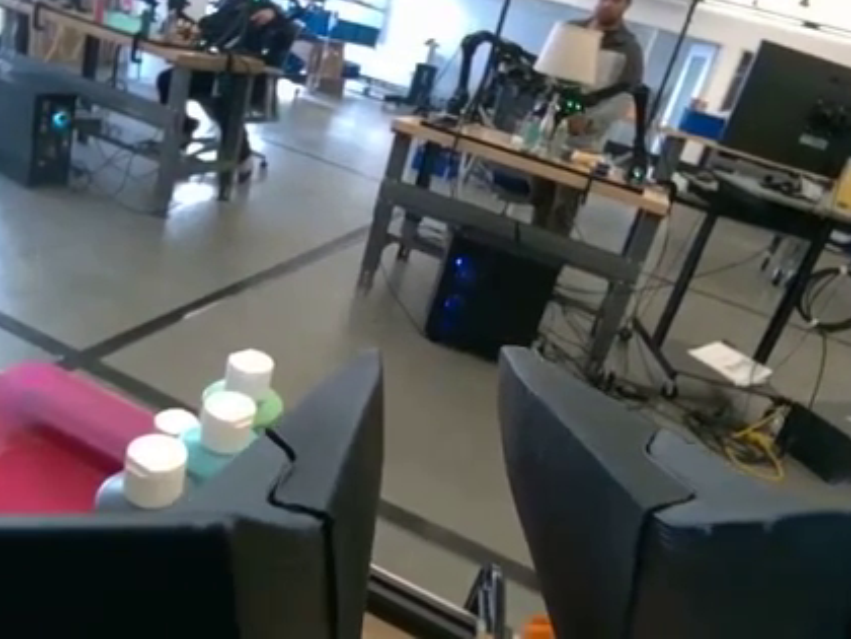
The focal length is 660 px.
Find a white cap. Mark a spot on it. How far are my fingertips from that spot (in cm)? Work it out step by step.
Where the fingertips would meet: pixel (455, 380), depth: about 10.9 cm
White cap: pixel (159, 453), depth: about 30.1 cm
Forward = object depth - fingertip depth = 30.1 - 10.9 = 19.2 cm
Right of the fingertips: about -11.7 cm
Down from the fingertips: about 6.6 cm
Straight-line distance = sqrt(forward^2 + right^2 + down^2) = sqrt(19.2^2 + (-11.7)^2 + 6.6^2) = 23.4 cm
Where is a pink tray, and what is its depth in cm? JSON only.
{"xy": [15, 447], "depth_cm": 50.6}
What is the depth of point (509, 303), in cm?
275.1
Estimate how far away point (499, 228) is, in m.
2.80
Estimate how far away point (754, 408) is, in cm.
301.7
